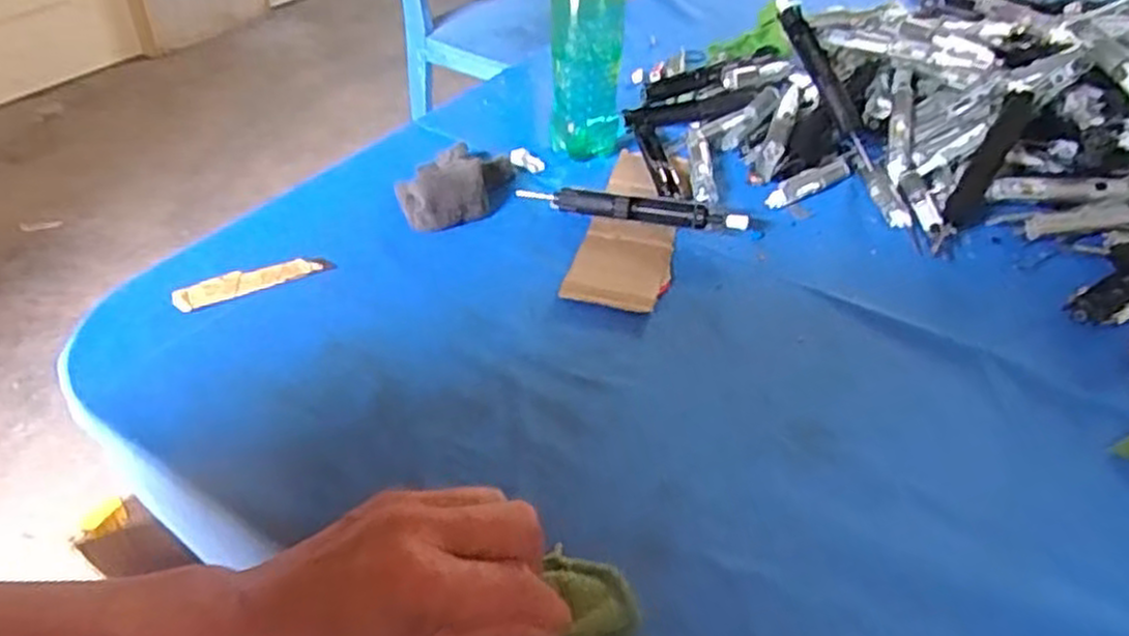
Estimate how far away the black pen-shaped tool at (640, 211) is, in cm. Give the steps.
Edges: (514, 193), (763, 224)
Actual span across the view: about 20.1 cm
Span in pixels = sqrt((763 - 514)^2 + (224 - 193)^2) = 251 px
Focal length: about 790 px
Distance = focal length * actual span / span in pixels = 790 * 20.1 / 251 = 63.3 cm
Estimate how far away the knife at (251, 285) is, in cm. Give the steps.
Edges: (171, 304), (324, 259)
Actual span across the view: about 11.4 cm
Span in pixels = sqrt((324 - 171)^2 + (304 - 259)^2) = 159 px
Distance = focal length * actual span / span in pixels = 790 * 11.4 / 159 = 56.6 cm
